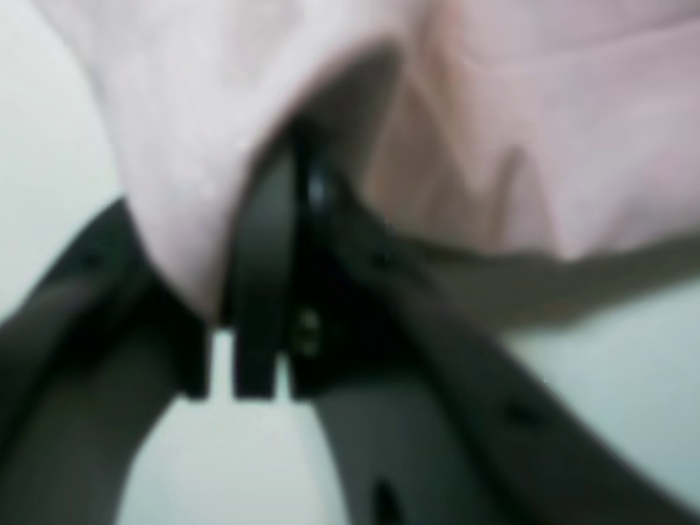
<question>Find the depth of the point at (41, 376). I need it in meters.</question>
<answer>0.065 m</answer>
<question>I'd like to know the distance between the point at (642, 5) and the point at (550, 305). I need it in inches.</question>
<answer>3.1 in</answer>
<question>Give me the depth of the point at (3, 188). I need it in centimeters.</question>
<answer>23.8 cm</answer>
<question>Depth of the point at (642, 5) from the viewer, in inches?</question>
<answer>6.7 in</answer>
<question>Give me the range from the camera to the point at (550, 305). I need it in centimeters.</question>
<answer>18.9 cm</answer>
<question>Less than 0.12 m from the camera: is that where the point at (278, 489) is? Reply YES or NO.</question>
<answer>NO</answer>
